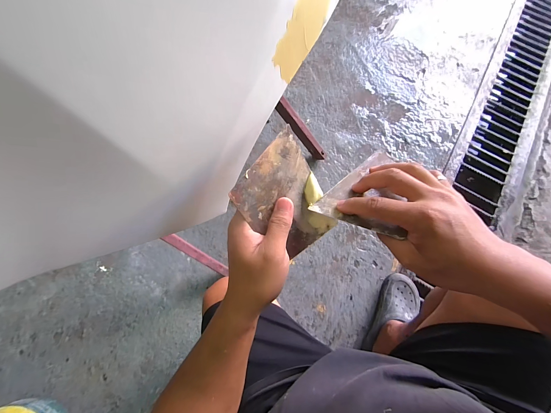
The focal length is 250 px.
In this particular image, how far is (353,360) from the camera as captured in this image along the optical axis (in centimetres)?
41.6

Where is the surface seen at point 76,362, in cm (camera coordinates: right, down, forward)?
(-61.1, 47.8, 81.2)

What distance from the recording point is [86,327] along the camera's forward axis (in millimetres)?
834

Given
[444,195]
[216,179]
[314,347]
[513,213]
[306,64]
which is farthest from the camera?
[306,64]

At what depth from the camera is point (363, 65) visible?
1.105 m

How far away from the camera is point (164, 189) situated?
9.78 inches

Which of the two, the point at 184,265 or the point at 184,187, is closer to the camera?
the point at 184,187

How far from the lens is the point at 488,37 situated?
1.181 metres

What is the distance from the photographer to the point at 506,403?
37.1 centimetres

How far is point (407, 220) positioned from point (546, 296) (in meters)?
0.129

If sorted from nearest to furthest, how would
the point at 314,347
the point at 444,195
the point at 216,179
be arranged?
the point at 444,195, the point at 216,179, the point at 314,347

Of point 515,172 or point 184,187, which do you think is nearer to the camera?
point 184,187

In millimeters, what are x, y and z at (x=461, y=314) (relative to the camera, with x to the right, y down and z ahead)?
(324, 188, 432)

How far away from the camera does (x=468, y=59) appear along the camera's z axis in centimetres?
113.6

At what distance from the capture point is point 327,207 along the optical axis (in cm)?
29.0

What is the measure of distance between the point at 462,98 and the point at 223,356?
1.333 metres

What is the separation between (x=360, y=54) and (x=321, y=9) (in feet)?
3.469

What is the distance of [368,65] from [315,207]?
110.8cm

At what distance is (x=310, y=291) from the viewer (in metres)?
0.825

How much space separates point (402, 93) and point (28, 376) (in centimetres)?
166.8

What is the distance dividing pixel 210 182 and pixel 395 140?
3.046ft

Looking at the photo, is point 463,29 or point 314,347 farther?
point 463,29

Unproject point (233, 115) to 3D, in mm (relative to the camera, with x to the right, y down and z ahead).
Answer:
(-41, -90, 248)
